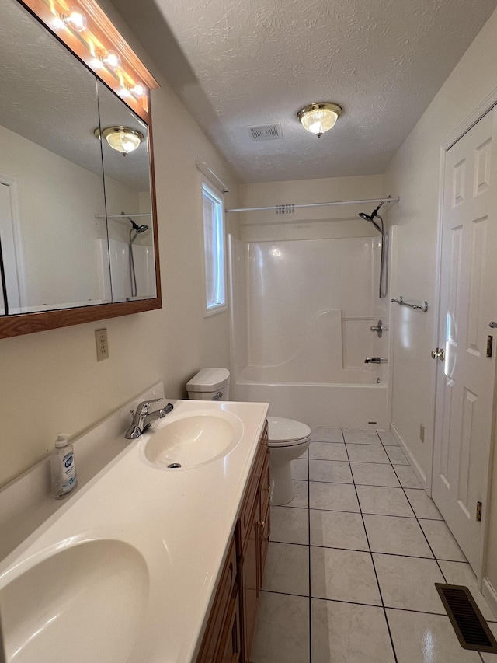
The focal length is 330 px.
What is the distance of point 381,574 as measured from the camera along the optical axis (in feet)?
5.10

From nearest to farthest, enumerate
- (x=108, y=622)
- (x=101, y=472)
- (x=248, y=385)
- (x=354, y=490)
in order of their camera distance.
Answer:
(x=108, y=622), (x=101, y=472), (x=354, y=490), (x=248, y=385)

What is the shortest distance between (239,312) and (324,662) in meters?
2.70

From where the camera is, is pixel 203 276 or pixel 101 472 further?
pixel 203 276

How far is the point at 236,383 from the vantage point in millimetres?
3207

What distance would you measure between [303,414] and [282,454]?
1247 millimetres

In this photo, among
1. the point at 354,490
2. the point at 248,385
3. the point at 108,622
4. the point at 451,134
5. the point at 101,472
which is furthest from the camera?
the point at 248,385

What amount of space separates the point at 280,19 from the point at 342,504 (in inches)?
98.0

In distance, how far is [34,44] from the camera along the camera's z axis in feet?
2.91

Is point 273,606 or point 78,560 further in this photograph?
point 273,606

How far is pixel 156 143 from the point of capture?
1624 millimetres

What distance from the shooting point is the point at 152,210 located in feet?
4.88

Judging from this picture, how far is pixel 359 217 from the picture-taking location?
136 inches

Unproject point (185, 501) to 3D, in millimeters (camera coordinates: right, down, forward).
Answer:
(-164, 446, 870)

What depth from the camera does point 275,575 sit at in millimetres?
1567

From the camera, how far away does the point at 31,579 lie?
671mm

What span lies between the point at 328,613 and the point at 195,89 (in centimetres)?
263

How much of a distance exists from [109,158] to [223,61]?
891mm

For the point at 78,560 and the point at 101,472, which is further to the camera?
the point at 101,472

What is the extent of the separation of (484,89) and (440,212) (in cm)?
59

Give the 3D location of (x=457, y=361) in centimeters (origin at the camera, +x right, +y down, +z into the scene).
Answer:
(107, 15, 171)

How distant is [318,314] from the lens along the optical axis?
3625 mm

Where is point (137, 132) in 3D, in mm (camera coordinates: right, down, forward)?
(-457, -816, 1362)
